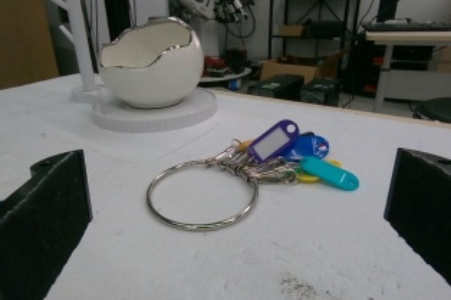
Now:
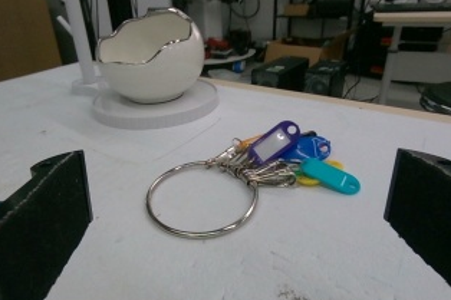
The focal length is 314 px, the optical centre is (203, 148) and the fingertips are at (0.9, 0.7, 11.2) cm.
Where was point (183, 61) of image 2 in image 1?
[182, 67]
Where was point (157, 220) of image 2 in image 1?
[157, 214]
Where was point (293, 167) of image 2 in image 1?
[293, 165]
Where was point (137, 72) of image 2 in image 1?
[137, 76]
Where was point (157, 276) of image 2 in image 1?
[158, 265]
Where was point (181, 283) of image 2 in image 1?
[183, 272]
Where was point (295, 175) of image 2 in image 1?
[294, 172]
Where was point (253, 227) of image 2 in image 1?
[254, 220]
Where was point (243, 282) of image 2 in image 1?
[245, 270]
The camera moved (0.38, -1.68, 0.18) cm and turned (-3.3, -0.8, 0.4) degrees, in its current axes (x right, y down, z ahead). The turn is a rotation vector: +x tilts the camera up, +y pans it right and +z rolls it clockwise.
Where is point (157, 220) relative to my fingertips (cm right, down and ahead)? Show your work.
Same point in image 1: (157, 214)
Lens distortion: small
Without the rotation = (157, 214) rotated by (3.3, 0.8, -0.4) degrees = (162, 196)
Shift in y = 196 - 220 = -24 px
Pixels from centre = 196 - 148 = 48 px
Depth = (focal length * move down - pixels from centre * move ahead) / shift = (314 * (-1.68) - 48 * 0.18) / (-24) = (-527.52 - 8.64) / (-24) = -536.16 / (-24) = 22.3 cm
Right of the camera = (x - centre x) * depth / focal length = (157 - 203) * 22.3 / 314 = -3.3 cm
Down from the camera = (y - centre y) * depth / focal length = (220 - 148) * 22.3 / 314 = 5.1 cm
Offset = (right, down, depth) - fingertips = (-3.3, 5.1, 22.3) - (0.9, 0.7, 11.2) = (-4.2, 4.4, 11.1) cm
Would closing now pinch that exact spot? no
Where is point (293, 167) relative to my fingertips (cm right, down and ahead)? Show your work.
Same point in image 1: (293, 165)
Lens distortion: small
Without the rotation = (293, 165) rotated by (3.3, 0.8, -0.4) degrees = (298, 146)
Shift in y = 146 - 167 = -21 px
Pixels from centre = 146 - 148 = -2 px
Depth = (focal length * move down - pixels from centre * move ahead) / shift = (314 * (-1.68) - (-2) * 0.18) / (-21) = (-527.52 - (-0.36)) / (-21) = -527.16 / (-21) = 25.1 cm
Right of the camera = (x - centre x) * depth / focal length = (293 - 203) * 25.1 / 314 = 7.2 cm
Down from the camera = (y - centre y) * depth / focal length = (167 - 148) * 25.1 / 314 = 1.5 cm
Offset = (right, down, depth) - fingertips = (7.2, 1.5, 25.1) - (0.9, 0.7, 11.2) = (6.3, 0.8, 13.9) cm
Would closing now pinch that exact spot? no
